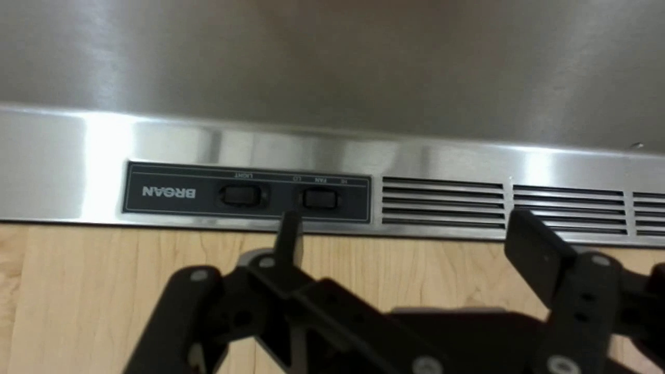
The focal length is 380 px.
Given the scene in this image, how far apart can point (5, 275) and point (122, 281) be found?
59mm

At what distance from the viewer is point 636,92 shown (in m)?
0.22

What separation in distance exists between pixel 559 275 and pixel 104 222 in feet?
0.73

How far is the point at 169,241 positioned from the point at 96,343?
6.4 cm

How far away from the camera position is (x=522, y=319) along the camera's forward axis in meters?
0.09

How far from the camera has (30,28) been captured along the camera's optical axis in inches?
6.71

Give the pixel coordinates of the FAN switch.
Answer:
(320,198)

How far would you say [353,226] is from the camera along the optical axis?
0.23m

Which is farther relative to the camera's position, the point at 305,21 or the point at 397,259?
the point at 397,259

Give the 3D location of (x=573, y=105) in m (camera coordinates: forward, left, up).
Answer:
(0.223, -0.140, 0.048)

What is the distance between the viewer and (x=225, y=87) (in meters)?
0.20

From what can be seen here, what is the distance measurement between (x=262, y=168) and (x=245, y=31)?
0.270 ft

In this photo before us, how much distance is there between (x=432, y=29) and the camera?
6.90 inches

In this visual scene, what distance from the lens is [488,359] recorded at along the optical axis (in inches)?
3.20

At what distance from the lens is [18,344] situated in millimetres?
201

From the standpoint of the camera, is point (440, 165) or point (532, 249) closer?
point (532, 249)

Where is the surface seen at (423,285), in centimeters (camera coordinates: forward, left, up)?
(23.6, -5.5, -6.1)

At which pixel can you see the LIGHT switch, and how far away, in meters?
(241, 195), 0.225 meters

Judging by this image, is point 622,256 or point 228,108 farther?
point 622,256
